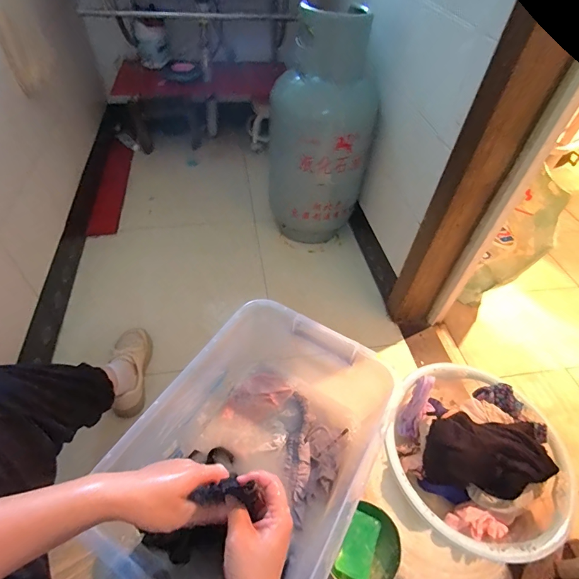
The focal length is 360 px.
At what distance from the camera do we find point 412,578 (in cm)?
69.4

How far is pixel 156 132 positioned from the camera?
1565 mm

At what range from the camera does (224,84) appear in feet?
5.054

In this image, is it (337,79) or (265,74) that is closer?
(337,79)

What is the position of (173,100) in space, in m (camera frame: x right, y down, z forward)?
(-0.472, -0.768, 1.470)

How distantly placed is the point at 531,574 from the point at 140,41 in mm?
1865

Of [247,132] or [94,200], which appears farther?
[247,132]

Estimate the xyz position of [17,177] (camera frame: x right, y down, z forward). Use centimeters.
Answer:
(-62.7, -25.9, 84.2)

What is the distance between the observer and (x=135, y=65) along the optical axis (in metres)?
1.398

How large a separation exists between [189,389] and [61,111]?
104.2 cm

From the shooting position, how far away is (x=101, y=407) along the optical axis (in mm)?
734

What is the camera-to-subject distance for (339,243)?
1.328 metres

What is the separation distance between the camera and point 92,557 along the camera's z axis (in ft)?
2.271

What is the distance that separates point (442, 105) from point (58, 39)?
44.84 inches

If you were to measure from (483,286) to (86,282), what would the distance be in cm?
122.0

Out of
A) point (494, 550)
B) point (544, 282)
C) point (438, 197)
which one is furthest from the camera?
point (544, 282)

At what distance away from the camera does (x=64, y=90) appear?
1.161 metres

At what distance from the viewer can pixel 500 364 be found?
3.459 feet

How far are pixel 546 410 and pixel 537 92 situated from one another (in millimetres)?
795

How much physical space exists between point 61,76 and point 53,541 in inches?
51.55

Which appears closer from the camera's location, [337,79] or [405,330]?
[337,79]

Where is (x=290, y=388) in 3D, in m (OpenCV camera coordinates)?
(0.002, 0.226, 0.830)

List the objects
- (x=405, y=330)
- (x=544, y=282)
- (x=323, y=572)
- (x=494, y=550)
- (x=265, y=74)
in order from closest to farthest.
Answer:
1. (x=323, y=572)
2. (x=494, y=550)
3. (x=405, y=330)
4. (x=544, y=282)
5. (x=265, y=74)
